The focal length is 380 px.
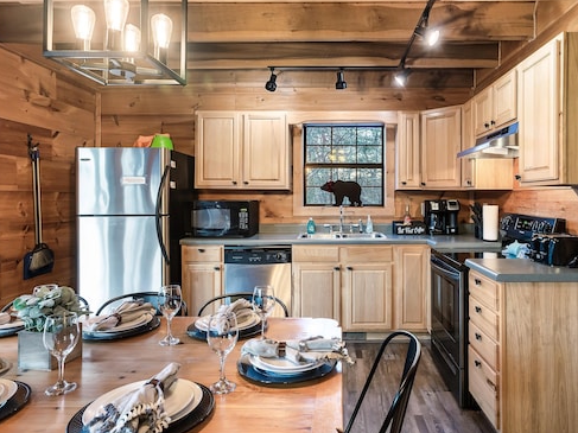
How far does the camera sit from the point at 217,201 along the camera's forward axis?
11.6 ft

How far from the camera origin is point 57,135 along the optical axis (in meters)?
3.52

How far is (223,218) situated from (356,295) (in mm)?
1401

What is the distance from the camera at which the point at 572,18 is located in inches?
85.3

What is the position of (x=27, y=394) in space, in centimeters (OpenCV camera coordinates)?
(-71, 48, 108)

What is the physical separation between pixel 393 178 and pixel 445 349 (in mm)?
1882

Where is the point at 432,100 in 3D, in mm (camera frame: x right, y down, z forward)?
(1507, -1218, 3839)

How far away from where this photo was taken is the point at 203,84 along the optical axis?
4034mm

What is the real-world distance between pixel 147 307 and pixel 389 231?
2.75 m

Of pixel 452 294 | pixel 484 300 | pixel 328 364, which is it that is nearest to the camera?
pixel 328 364

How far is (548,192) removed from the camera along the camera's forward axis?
2.52m

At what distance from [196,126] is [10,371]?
2845 mm

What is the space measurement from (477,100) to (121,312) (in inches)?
119

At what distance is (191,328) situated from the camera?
1.63 metres

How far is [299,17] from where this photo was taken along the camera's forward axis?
2.75 m

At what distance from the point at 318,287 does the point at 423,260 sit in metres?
0.96

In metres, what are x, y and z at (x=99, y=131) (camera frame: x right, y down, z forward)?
(-2.00, -0.91, 4.11)

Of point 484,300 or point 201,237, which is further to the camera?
point 201,237

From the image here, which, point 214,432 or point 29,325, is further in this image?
point 29,325

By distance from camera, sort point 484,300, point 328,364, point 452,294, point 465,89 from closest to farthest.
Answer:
point 328,364
point 484,300
point 452,294
point 465,89

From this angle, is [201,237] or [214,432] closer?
[214,432]

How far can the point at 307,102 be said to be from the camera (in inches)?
155

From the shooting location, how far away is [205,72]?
4.01m
